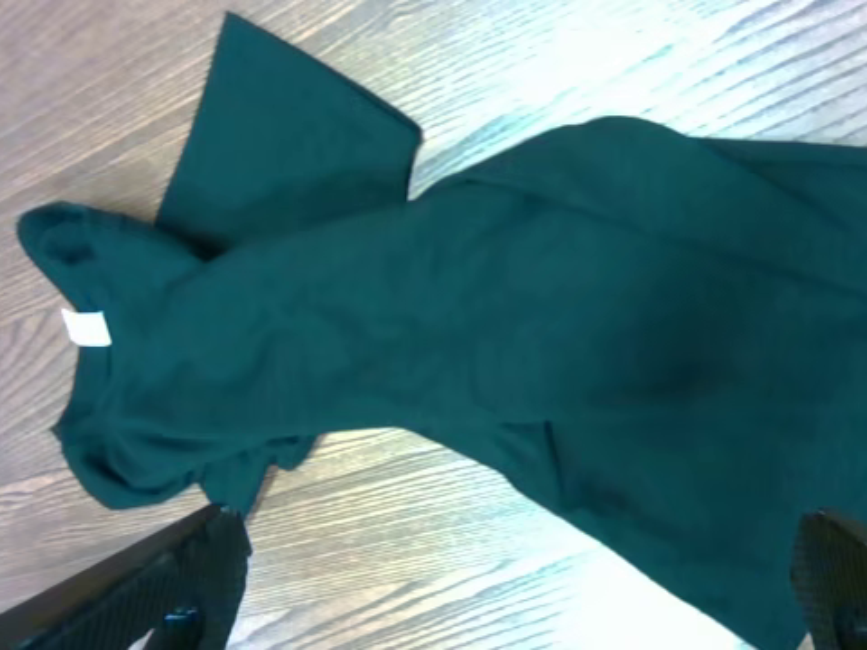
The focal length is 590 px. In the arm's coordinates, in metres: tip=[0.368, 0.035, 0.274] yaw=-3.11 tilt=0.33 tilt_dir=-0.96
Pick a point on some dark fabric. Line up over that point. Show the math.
Dark fabric: at (645, 313)
Spot straight below the gripper: (603, 312)
Gap right in the image ≈ 0.025 m
Gap up in the image ≈ 0.000 m
Image right, in the arm's axes = (cos(yaw), sin(yaw)) = (cos(-3.11), sin(-3.11)) = (-1.000, -0.032)
Image up, in the arm's axes = (-sin(yaw), cos(yaw)) = (0.032, -1.000)
Move = gap right × image right + gap up × image up = 0.025 × (-1.000, -0.032) + 0.000 × (0.032, -1.000) = (-0.025, -0.001) m
Goal = tip + move = (0.368, 0.035) + (-0.025, -0.001) = (0.343, 0.034) m
Distance to move = √((-0.025)² + (-0.001)²) = 0.025 m
Lined up to begin with (within 0.02 m)? 0.025 ≥ 0.02, so no
